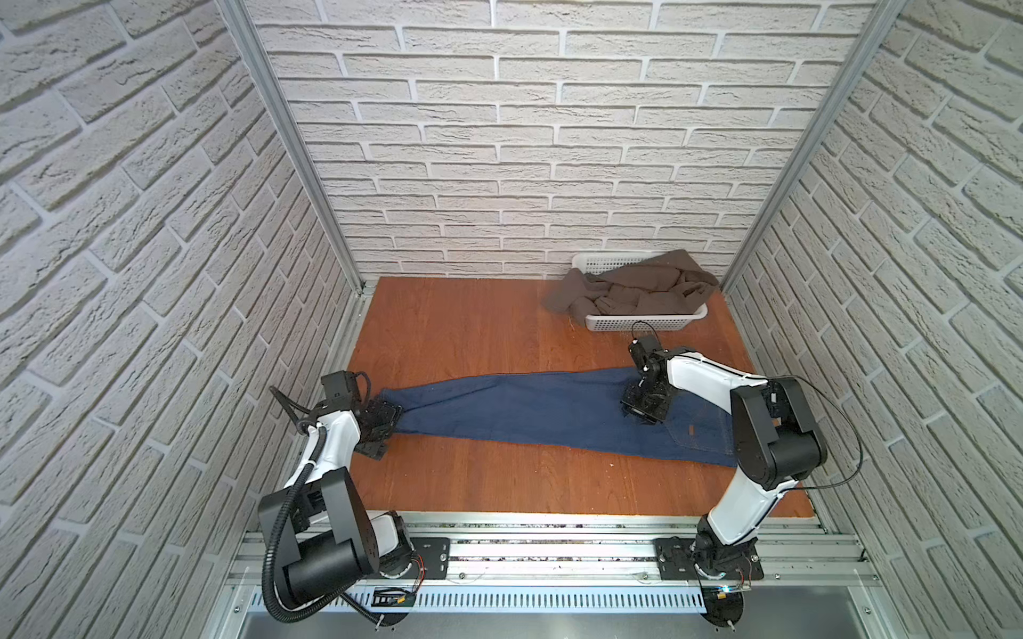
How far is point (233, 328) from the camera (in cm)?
72.9
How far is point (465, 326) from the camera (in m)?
1.133
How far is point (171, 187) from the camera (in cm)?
59.1
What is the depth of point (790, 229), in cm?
99.7
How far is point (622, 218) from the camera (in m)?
1.105
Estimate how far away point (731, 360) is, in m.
1.076
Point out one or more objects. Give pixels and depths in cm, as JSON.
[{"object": "white plastic laundry basket", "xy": [592, 263], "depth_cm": 120.3}, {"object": "brown trousers", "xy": [672, 280], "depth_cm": 115.1}]
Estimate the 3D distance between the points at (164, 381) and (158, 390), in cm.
1.6
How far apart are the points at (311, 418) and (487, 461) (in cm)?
41.0
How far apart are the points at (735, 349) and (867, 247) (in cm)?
41.4
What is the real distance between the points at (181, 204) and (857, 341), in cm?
125.5
